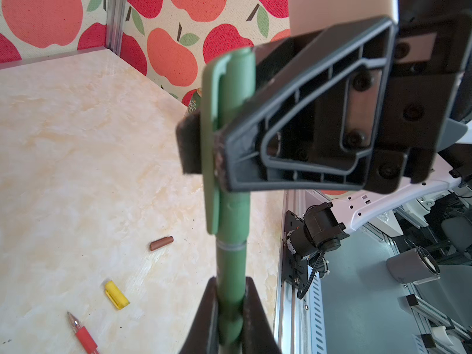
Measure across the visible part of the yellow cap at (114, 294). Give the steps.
Physical span ~ 4.0 cm
Endpoints: (105, 284), (124, 306)
Span in pixels = sqrt((124 - 105)**2 + (306 - 284)**2) = 29 px
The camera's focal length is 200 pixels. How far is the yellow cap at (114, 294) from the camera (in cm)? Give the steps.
Depth = focal length * physical span / span in pixels = 200 * 4.0 / 29 = 27.6 cm
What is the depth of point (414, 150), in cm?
9.0
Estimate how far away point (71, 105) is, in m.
0.43
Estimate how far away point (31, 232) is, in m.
0.28
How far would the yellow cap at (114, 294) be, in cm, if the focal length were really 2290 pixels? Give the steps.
Depth = focal length * physical span / span in pixels = 2290 * 4.0 / 29 = 315.9 cm
